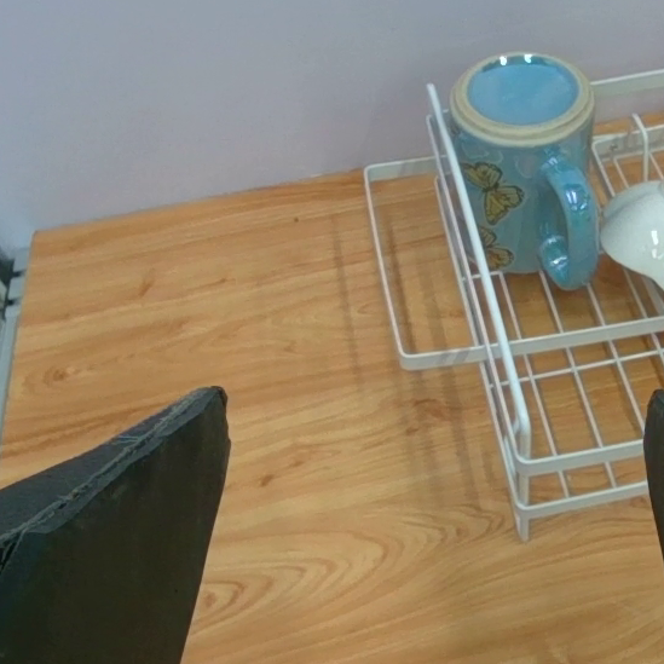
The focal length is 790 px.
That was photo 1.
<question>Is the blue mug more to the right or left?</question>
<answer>Right</answer>
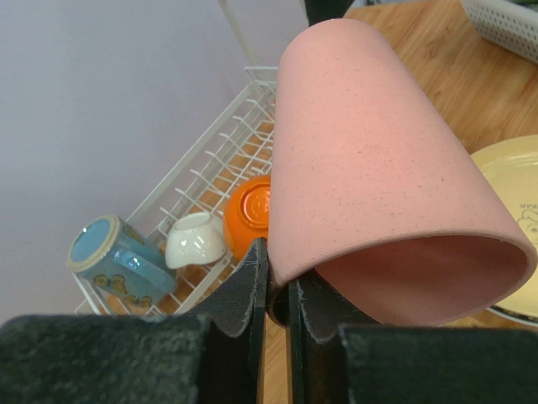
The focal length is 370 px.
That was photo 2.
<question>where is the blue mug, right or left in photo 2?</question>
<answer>Left</answer>
